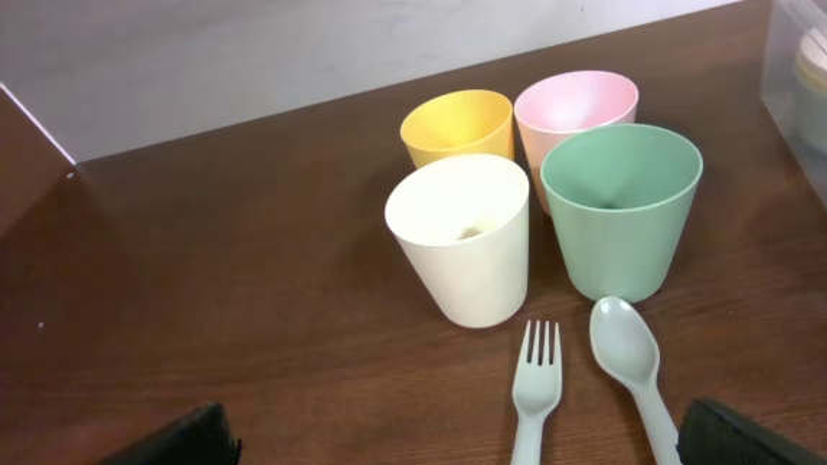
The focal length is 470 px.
Operator: How far apart sideways are the gripper tips and the fork, and in what direction in centimetres? Answer in JSON. Use signs: + is right.
Robot: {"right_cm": 4.2}
Operator: In this picture, how far from the camera is the yellow bowl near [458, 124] in centimetres? Answer in JSON.
Robot: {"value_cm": 34.6}
Operator: Determine if the end effector, advanced 20 cm along its pointing direction, would still be short of the fork. Answer in JSON.
Robot: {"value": false}
Operator: Relative to the claw's center line in the wrist camera, how far up or down is the yellow bowl in centimetres? Answer in JSON. Positive means down.
Robot: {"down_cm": -1.0}
Operator: How far should you strafe to line up with the yellow bowl in centimetres? Answer in JSON. Use signs: + is right.
Robot: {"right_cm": -0.4}
